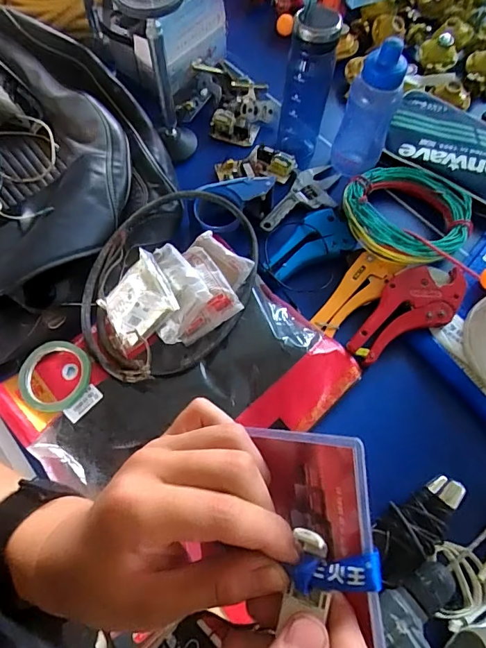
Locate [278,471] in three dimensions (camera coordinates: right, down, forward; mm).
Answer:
(18, 78, 225)

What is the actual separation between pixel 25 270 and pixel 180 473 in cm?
50.8

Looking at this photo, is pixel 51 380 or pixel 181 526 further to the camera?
pixel 51 380

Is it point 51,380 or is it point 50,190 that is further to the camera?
point 50,190

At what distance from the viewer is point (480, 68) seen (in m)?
0.923

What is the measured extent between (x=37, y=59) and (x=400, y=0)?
2.679 feet

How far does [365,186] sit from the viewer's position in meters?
0.772

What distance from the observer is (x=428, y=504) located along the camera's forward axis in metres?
0.510

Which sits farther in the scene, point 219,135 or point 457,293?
point 219,135

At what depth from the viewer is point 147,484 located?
0.193 meters

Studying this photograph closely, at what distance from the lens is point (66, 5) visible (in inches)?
39.11

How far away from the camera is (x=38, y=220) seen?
654mm

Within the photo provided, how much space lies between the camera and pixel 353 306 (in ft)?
2.217

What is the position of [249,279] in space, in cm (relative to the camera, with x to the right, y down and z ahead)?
(1.0, -6.7, 63.9)

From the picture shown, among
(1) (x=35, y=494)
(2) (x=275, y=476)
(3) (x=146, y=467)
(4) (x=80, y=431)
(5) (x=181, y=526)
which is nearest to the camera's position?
(5) (x=181, y=526)

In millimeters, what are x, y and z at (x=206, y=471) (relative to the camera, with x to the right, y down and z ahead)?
(-17, 67, 195)

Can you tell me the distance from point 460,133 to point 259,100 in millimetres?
401

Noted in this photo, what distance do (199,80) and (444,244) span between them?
607mm

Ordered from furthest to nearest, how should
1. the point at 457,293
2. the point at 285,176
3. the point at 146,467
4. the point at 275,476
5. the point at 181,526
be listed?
1. the point at 285,176
2. the point at 457,293
3. the point at 275,476
4. the point at 146,467
5. the point at 181,526

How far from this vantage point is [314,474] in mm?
206

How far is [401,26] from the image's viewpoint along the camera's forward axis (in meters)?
0.967

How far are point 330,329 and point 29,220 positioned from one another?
1.625ft

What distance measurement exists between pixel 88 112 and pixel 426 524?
0.859 metres
